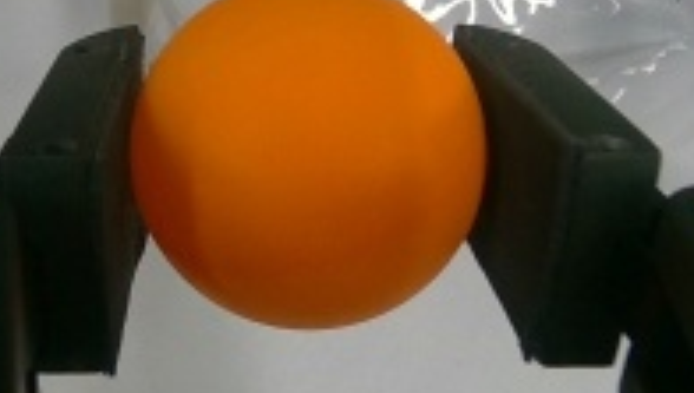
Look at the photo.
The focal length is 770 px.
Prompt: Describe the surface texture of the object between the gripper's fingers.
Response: Smooth, plain and matte

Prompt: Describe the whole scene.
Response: A smooth orange ball sits between two dark gripper fingers, one on each side. Behind it is a pale grey surface, with shiny, clear plastic-like material catching the light at the upper right.

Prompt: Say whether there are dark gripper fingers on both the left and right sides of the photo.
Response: Yes, on both sides

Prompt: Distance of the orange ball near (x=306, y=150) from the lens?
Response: 8.4 cm

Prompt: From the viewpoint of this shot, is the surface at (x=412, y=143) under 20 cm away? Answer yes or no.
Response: yes

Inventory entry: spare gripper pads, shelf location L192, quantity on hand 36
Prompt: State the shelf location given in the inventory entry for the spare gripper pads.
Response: L192

